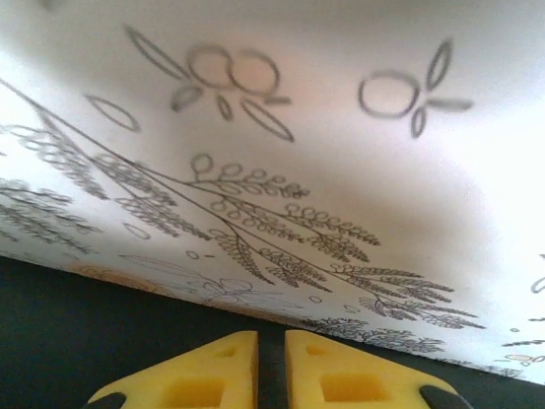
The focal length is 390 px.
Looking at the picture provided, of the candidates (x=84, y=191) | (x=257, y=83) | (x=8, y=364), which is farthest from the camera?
(x=8, y=364)

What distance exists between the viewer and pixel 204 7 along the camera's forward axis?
3.1 cm

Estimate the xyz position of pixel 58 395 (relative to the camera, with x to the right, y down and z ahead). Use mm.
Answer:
(-57, 51, 100)

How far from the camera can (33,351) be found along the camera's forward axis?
10.3 centimetres

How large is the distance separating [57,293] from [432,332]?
0.108 metres

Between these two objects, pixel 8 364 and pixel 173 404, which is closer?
pixel 173 404

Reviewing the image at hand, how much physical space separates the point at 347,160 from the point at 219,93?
0.017 meters

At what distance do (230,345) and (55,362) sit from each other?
5.7 centimetres

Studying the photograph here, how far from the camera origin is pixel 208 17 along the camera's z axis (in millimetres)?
32

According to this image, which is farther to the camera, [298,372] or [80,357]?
[80,357]

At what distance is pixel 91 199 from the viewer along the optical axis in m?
0.067

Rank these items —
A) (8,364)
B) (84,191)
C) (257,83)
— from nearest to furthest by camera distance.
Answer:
1. (257,83)
2. (84,191)
3. (8,364)

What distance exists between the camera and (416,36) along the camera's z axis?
3.1 cm

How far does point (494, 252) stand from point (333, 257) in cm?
2.6

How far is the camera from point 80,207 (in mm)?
71

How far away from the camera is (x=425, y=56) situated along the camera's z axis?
1.26 inches

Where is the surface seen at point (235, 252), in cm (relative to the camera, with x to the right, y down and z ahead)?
(-0.8, 1.0, 7.9)

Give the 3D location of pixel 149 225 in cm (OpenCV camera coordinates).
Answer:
(-2.4, 0.4, 7.4)

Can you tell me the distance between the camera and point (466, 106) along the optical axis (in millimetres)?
36

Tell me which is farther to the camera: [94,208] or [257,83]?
[94,208]

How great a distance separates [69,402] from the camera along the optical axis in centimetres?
10.0

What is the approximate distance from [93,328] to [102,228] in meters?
0.047

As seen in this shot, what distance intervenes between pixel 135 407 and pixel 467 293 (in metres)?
0.065
